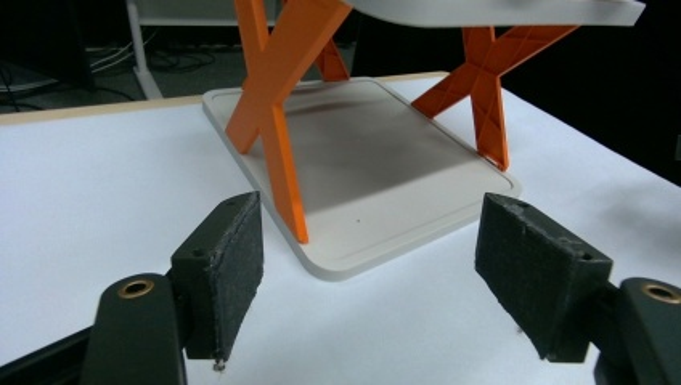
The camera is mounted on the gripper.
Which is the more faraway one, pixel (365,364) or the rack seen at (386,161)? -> the rack seen at (386,161)
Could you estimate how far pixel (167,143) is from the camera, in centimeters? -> 30.8cm
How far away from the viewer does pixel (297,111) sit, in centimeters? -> 37.8cm
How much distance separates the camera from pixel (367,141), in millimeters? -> 357mm
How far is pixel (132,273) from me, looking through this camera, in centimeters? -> 20.9cm
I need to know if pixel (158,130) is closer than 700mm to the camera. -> yes
